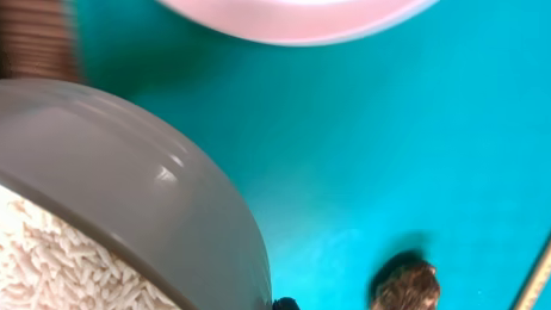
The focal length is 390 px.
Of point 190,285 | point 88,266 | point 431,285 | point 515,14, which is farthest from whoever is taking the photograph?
point 431,285

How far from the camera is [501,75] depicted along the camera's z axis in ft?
0.617

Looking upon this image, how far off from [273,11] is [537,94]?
0.134m

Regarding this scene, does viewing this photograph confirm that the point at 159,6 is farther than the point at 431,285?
No

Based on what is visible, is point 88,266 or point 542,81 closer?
point 88,266

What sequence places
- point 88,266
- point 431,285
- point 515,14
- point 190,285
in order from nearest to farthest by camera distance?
point 190,285
point 88,266
point 515,14
point 431,285

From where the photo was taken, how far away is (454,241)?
0.223 metres

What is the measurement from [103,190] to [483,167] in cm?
20.0

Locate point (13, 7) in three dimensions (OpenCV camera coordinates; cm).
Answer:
(-12.5, -7.0, 18.6)

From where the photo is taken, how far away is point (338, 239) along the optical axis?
8.85 inches

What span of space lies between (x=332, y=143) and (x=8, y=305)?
15.2 cm

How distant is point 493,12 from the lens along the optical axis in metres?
0.178

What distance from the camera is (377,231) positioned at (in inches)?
8.75

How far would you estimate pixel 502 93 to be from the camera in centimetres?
19.1

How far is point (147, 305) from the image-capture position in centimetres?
9.9

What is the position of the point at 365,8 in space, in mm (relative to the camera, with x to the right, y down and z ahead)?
(38, -62, 168)

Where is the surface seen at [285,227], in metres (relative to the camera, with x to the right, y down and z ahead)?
(0.006, 0.042, 0.223)

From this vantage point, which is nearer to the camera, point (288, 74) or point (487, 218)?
point (288, 74)

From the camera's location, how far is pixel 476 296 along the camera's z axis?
0.237 meters

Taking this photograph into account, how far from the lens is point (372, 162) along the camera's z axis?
0.678 feet

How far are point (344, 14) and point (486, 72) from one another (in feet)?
0.250

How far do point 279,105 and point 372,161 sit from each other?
0.058 meters

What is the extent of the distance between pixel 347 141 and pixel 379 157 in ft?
0.065
